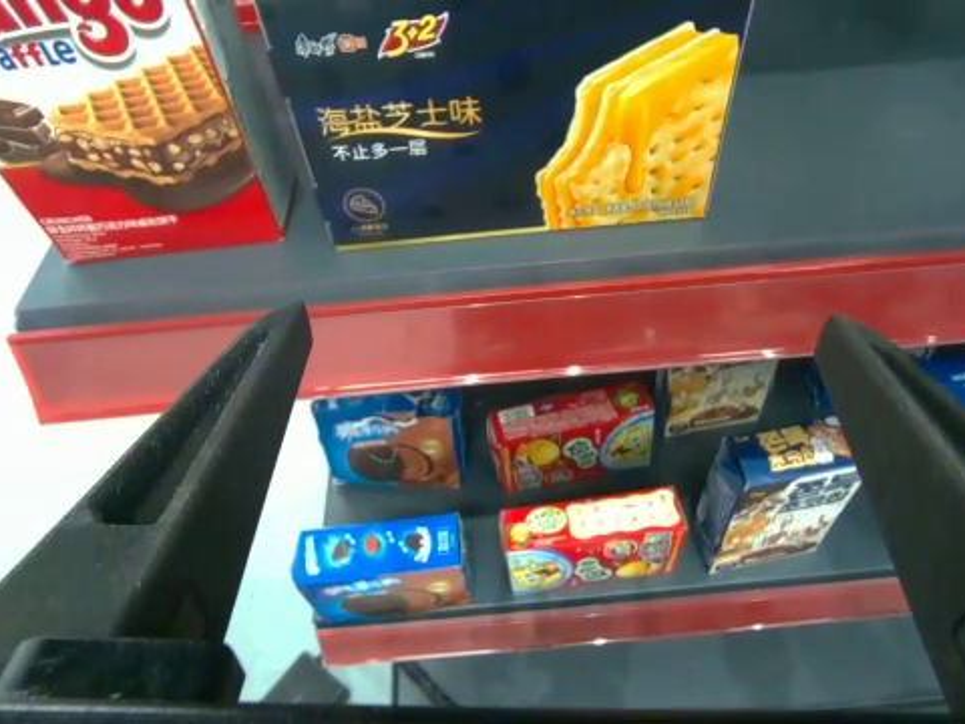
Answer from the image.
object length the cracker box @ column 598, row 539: 5.6 inches.
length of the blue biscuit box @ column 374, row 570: 5.1 inches.
